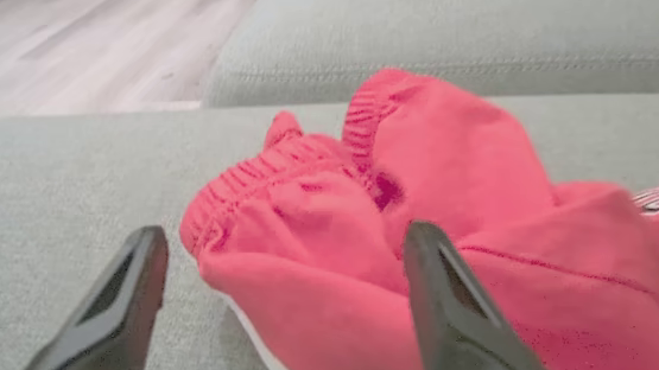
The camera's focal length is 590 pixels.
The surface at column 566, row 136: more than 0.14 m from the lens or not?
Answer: yep
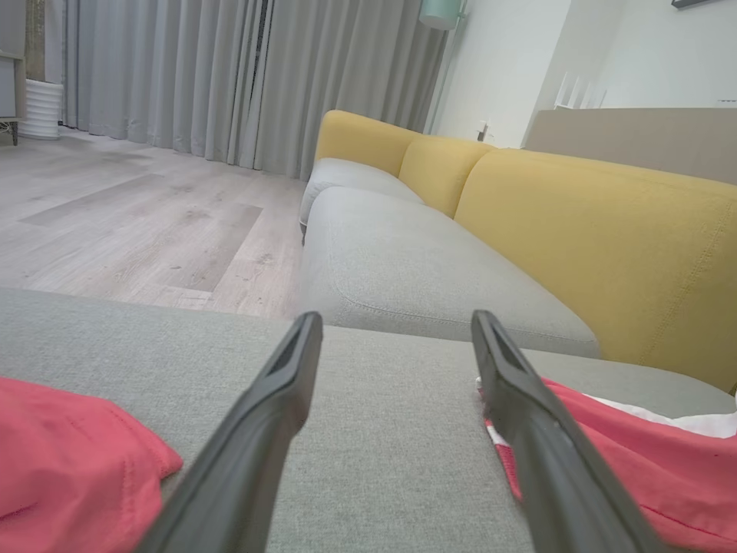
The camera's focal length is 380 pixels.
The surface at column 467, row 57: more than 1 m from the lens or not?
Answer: yep
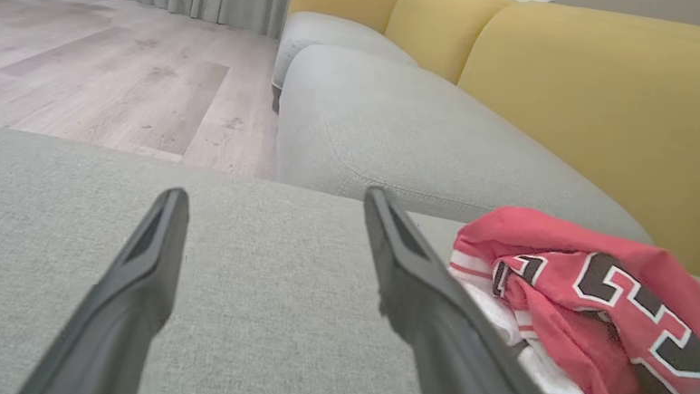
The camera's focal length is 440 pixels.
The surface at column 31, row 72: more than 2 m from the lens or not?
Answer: nope
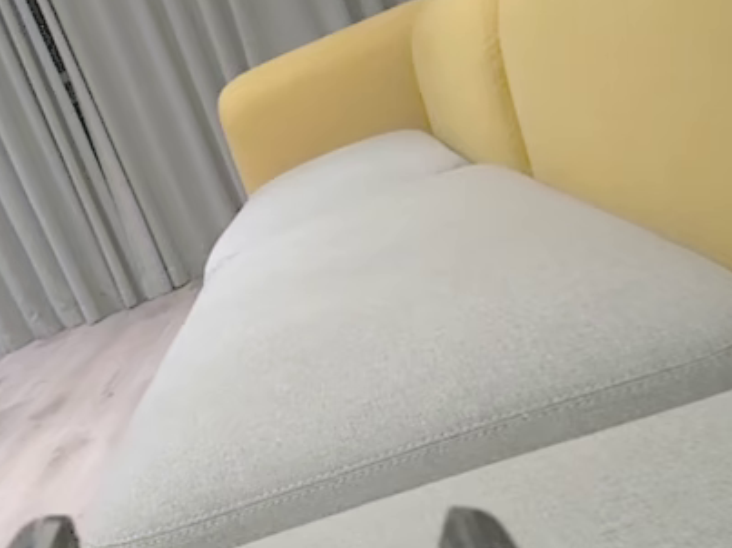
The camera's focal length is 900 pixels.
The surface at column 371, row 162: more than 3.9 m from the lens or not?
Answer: nope
